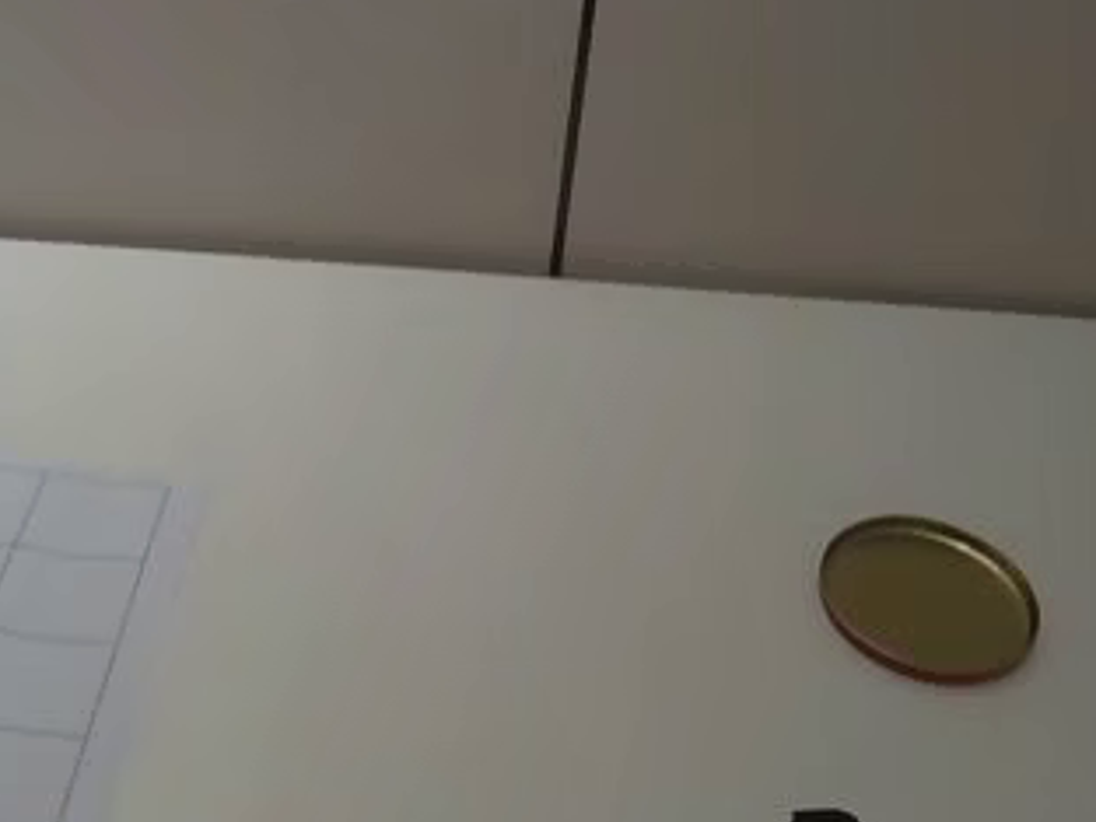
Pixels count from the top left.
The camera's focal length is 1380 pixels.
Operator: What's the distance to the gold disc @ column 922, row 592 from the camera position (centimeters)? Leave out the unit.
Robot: 42.1
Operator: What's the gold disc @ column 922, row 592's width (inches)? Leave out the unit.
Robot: 2.6
